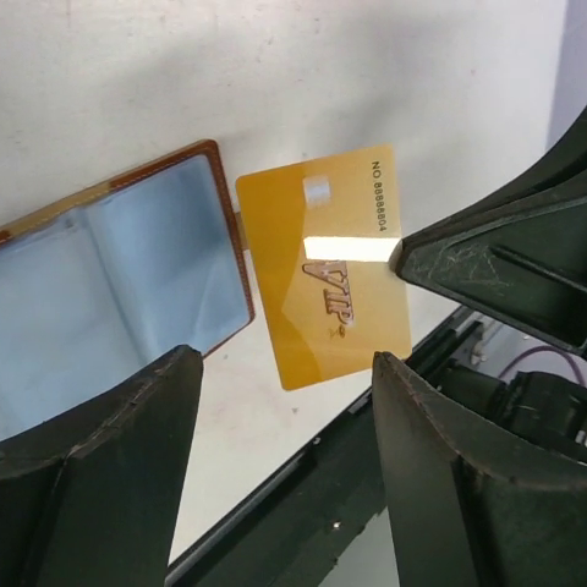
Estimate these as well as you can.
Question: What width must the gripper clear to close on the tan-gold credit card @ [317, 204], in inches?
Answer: 1.9 in

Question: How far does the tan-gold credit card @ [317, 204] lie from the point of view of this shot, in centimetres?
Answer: 18.0 cm

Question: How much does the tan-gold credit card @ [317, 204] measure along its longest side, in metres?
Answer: 0.081 m

